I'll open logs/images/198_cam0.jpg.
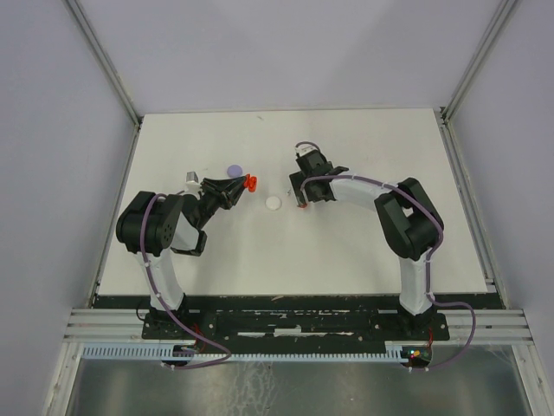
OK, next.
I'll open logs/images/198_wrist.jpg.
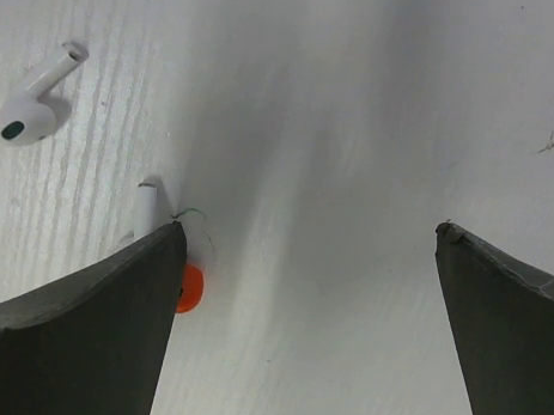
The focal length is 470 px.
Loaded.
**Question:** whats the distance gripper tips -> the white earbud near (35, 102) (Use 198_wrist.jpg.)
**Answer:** Around 3.5 in.

